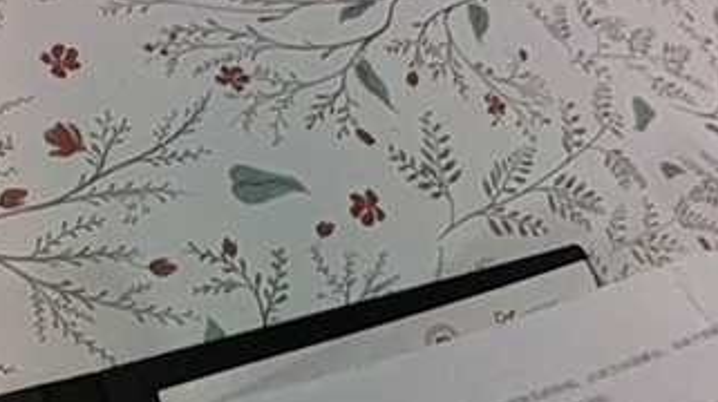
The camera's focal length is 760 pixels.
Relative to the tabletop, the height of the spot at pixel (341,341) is 0 cm.
